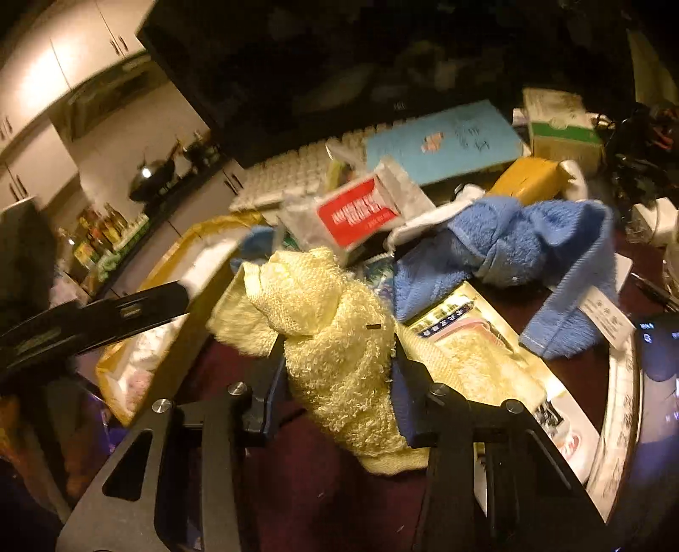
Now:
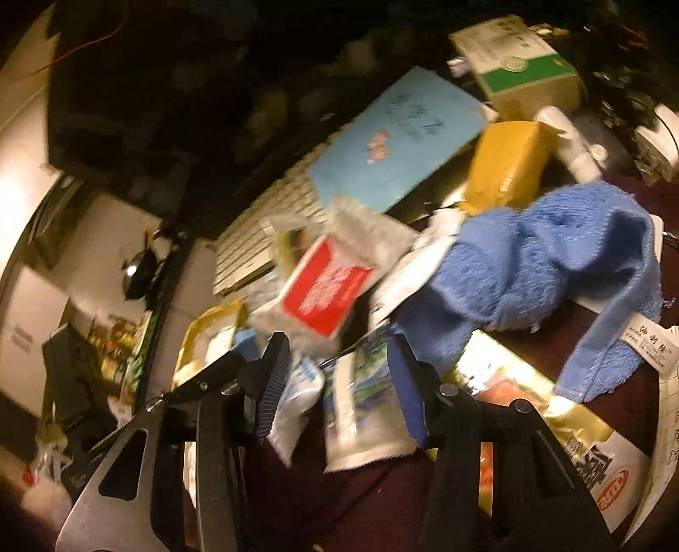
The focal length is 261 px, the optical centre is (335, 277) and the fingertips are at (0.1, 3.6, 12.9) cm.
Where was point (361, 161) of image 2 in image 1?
[415, 147]
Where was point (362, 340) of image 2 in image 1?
[365, 264]
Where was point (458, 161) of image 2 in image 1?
[489, 176]
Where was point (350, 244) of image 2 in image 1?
[388, 191]
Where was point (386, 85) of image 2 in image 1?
[457, 103]
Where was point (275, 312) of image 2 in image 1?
[309, 213]
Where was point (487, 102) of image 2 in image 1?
[528, 144]
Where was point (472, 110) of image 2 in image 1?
[515, 145]
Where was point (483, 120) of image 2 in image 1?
[519, 154]
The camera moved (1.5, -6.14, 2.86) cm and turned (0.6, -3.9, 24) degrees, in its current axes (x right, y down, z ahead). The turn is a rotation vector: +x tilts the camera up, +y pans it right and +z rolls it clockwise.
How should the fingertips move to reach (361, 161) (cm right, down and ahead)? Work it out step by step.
In image 1: (415, 147)
Lens distortion: too large to triangulate
Depth by eye ≈ 21.6 cm
Right of the camera ≈ 2.3 cm
Down from the camera ≈ -10.4 cm
Offset = (right, down, depth) - fingertips = (2.3, -10.4, 21.6) - (0.1, 3.6, 12.9) = (2.2, -14.0, 8.7) cm
Is that point where the fingertips would close? no
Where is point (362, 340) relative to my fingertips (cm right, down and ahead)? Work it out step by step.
In image 1: (365, 264)
Lens distortion: small
Without the rotation = (365, 264) rotated by (-0.6, 3.9, -24) degrees = (375, 252)
Disparity in y = 252 - 340 = -88 px
Pixels from centre = 252 - 277 = -25 px
Depth = (focal length * move down - pixels from centre * move ahead) / disparity = (261 * (-6.14) - (-25) * 2.86) / (-88) = (-1602.54 - (-71.5)) / (-88) = -1531.04 / (-88) = 17.4 cm
Right of the camera = (x - centre x) * depth / focal length = (362 - 335) * 17.4 / 261 = 1.8 cm
Down from the camera = (y - centre y) * depth / focal length = (340 - 277) * 17.4 / 261 = 4.2 cm
Offset = (right, down, depth) - fingertips = (1.8, 4.2, 17.4) - (0.1, 3.6, 12.9) = (1.7, 0.6, 4.5) cm
Is that point where the fingertips would close? no
